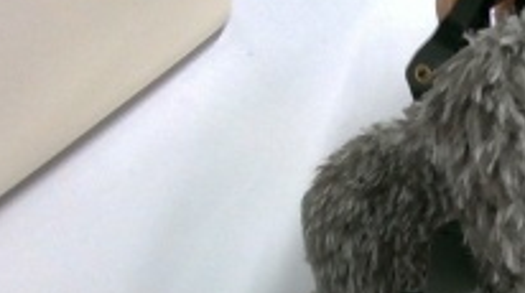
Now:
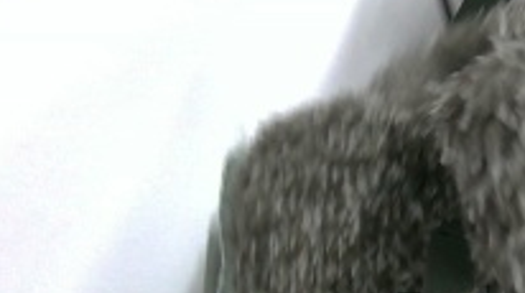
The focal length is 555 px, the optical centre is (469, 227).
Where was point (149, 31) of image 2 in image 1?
[153, 213]
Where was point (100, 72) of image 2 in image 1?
[114, 251]
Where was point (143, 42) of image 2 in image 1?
[149, 222]
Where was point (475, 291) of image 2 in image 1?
on the gripper
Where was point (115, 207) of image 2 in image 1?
out of view
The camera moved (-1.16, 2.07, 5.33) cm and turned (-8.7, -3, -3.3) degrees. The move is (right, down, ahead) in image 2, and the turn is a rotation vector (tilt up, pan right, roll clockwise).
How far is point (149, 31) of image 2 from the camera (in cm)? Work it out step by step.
Same point in image 1: (153, 213)
Lens distortion: small
Without the rotation = (153, 213) rotated by (8.7, 3, 3.3) degrees = (189, 112)
Shift in y = 112 - 31 = 81 px
Pixels from centre = 112 - 227 = -115 px
Depth = (focal length · move down - pixels from centre · move ahead) / shift = (555 · 2.07 - (-115) · 5.33) / 81 = (1148.85 - (-612.95)) / 81 = 1761.8 / 81 = 21.8 cm
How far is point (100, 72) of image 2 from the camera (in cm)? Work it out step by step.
Same point in image 1: (114, 251)
Lens distortion: small
Without the rotation = (114, 251) rotated by (8.7, 3, 3.3) degrees = (153, 148)
Shift in y = 148 - 72 = 76 px
Pixels from centre = 148 - 227 = -79 px
Depth = (focal length · move down - pixels from centre · move ahead) / shift = (555 · 2.07 - (-79) · 5.33) / 76 = (1148.85 - (-421.07)) / 76 = 1569.92 / 76 = 20.7 cm
